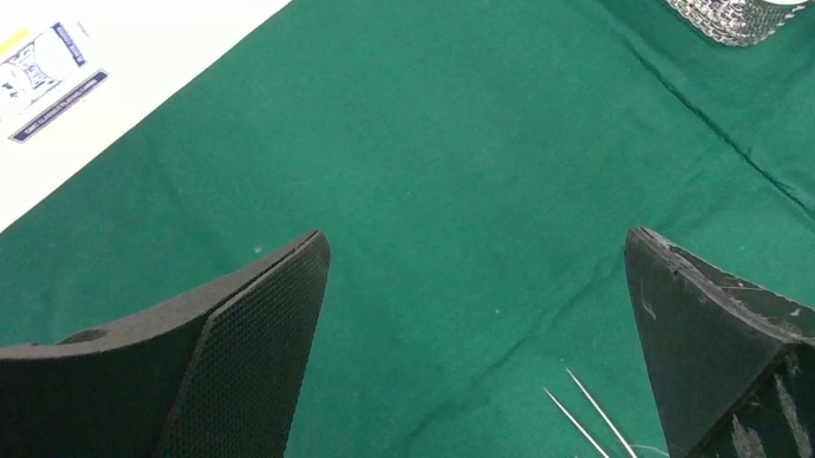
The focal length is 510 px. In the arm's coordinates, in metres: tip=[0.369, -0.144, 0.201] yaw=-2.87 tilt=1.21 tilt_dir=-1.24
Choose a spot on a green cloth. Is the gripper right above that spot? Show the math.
Green cloth: pixel (476, 110)
Going straight down, the gripper lands at: (519, 300)
Gap right in the picture ≈ -0.027 m
Gap up in the picture ≈ 0.128 m
Picture right, in the arm's axes = (cos(yaw), sin(yaw)) = (cos(-2.87), sin(-2.87)) = (-0.963, -0.268)
Picture up, in the arm's axes = (-sin(yaw), cos(yaw)) = (0.268, -0.963)
Move = gap right × picture right + gap up × picture up = -0.027 × (-0.963, -0.268) + 0.128 × (0.268, -0.963) = (0.060, -0.116) m
Goal = tip + move = (0.369, -0.144) + (0.060, -0.116) = (0.429, -0.260) m
Length of the move = √(0.060² + (-0.116)²) = 0.131 m
Lined up (within 0.02 m)? 0.131 ≥ 0.02, so no
